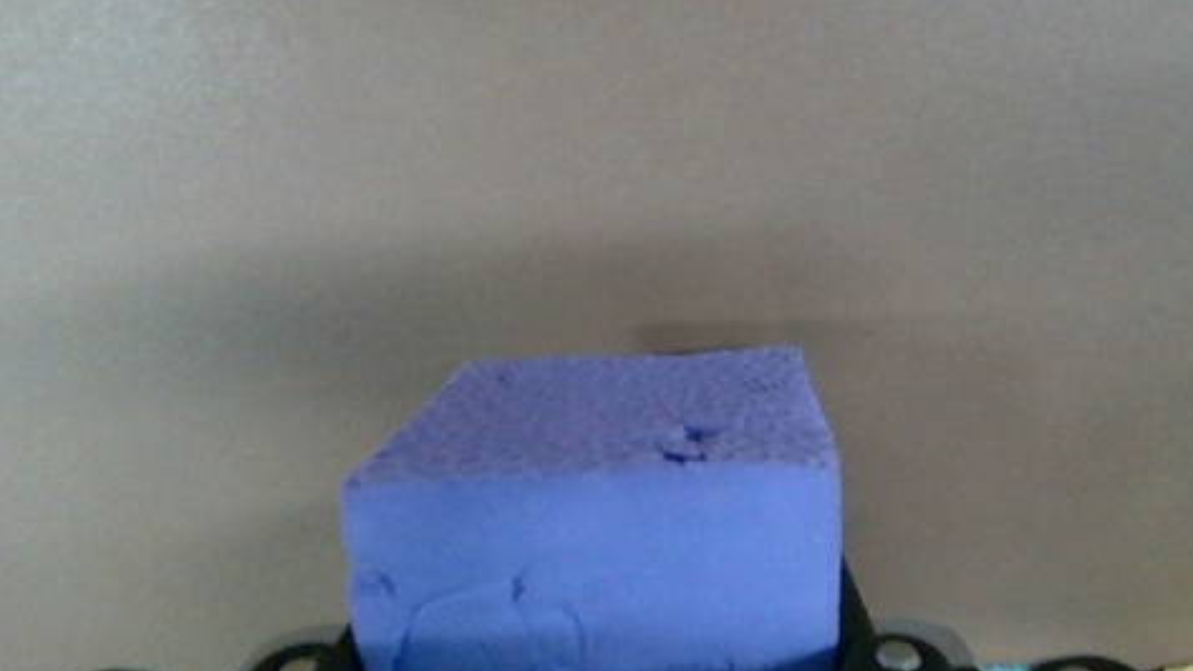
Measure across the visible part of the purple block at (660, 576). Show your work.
Actual size ≈ 5.6 cm
Endpoints: (351, 576), (838, 576)
Apparent size = 838 - 351 = 487 px
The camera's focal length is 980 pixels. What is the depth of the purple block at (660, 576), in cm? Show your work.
Distance from the camera = focal length × actual size / apparent size = 980 × 5.6 / 487 = 11.3 cm
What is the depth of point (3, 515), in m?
0.23
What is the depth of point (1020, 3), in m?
0.18
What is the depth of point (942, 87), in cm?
18.2
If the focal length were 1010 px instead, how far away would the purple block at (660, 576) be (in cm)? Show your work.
Distance from the camera = focal length × actual size / apparent size = 1010 × 5.6 / 487 = 11.6 cm
